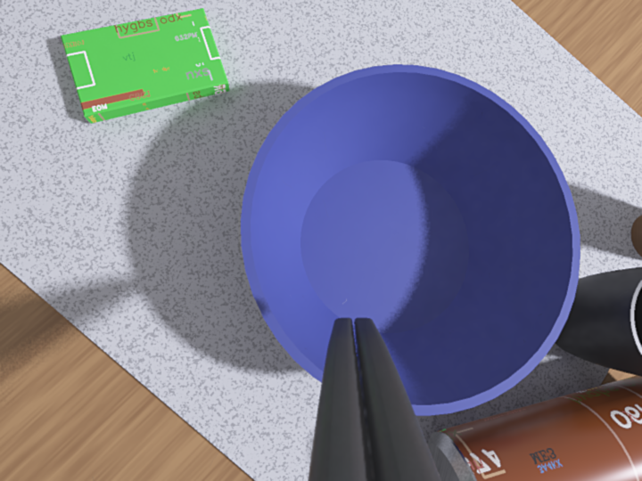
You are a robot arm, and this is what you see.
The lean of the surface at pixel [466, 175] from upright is 34°.
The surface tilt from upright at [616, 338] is 1°.
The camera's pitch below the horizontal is 77°.
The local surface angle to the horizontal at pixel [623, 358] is 89°.
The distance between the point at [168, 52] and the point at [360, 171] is 0.115m.
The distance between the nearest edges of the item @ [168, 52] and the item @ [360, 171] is 0.053m.
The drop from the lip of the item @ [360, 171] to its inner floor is 0.046m.
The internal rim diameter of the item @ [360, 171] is 0.142m.
